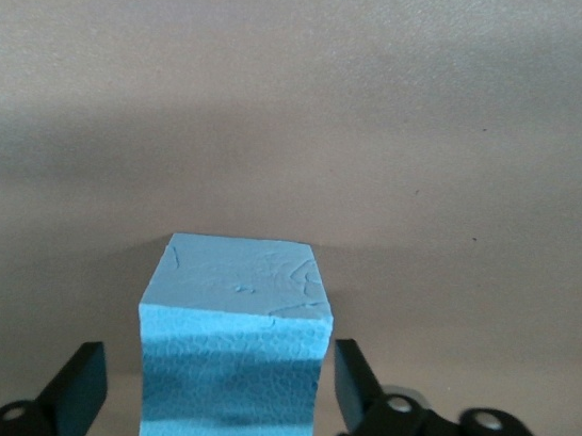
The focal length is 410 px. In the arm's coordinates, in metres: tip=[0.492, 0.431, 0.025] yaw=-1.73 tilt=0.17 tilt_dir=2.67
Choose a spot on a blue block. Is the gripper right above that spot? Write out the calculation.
Blue block: pixel (235, 338)
Where the gripper would land: (220, 351)
Error right in the picture ≈ 0.007 m
Error up in the picture ≈ 0.023 m
Picture right, in the arm's axes = (cos(yaw), sin(yaw)) = (cos(-1.73), sin(-1.73)) = (-0.159, -0.987)
Picture up, in the arm's axes = (-sin(yaw), cos(yaw)) = (0.987, -0.159)
Move = error right × picture right + error up × picture up = 0.007 × (-0.159, -0.987) + 0.023 × (0.987, -0.159) = (0.022, -0.011) m
Goal = tip + move = (0.492, 0.431) + (0.022, -0.011) = (0.514, 0.420) m
Distance to move = √(0.022² + (-0.011)²) = 0.025 m
Lined up (within 0.02 m)? 0.025 ≥ 0.02, so no
